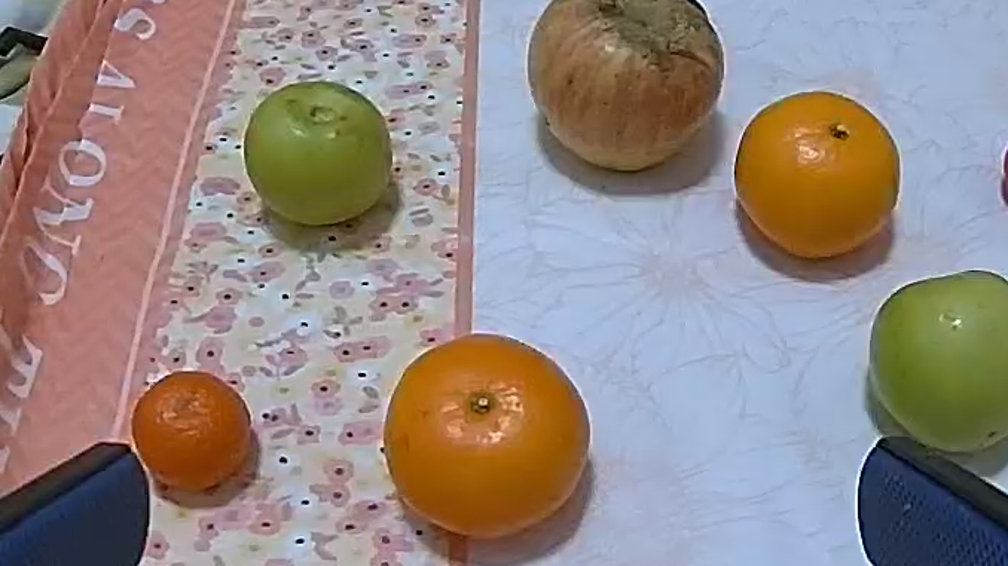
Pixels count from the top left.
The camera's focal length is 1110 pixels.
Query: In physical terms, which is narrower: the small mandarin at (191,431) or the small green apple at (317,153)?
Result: the small mandarin
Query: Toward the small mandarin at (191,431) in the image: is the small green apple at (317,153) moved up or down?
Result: down
